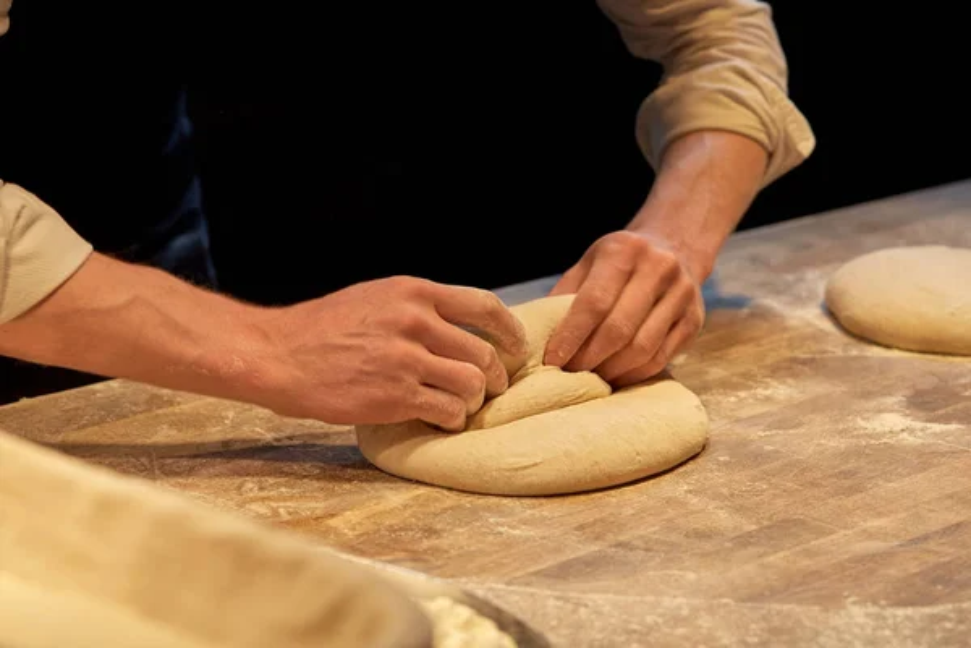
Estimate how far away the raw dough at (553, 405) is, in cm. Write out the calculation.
Edges: (355, 429), (708, 429)
Real size ≈ 22.6 cm
Size in pixels = 708 - 355 = 353 px
Focal length ≈ 2350 px
Depth = focal length × real size / size in pixels = 2350 × 22.6 / 353 = 150.5 cm
